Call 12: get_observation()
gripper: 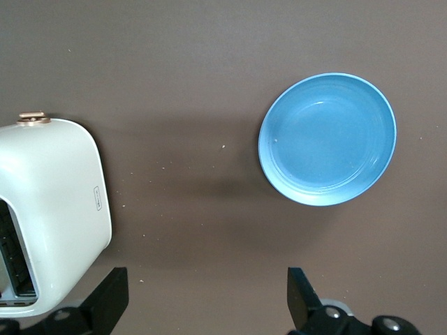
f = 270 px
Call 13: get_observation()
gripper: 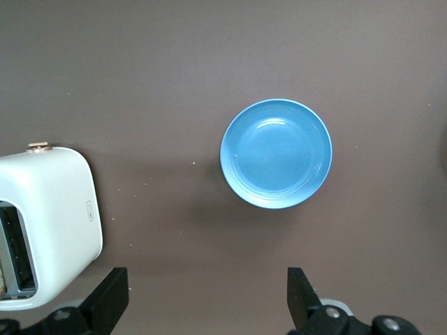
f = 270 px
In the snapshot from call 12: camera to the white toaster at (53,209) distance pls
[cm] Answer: Its depth is about 30.7 cm.
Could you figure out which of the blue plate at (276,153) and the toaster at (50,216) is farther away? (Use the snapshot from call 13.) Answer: The blue plate, it's more distant.
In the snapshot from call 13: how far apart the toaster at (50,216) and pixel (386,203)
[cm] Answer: About 58.2 cm, straight-line.
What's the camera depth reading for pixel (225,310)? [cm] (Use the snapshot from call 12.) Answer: Close to 53.2 cm.
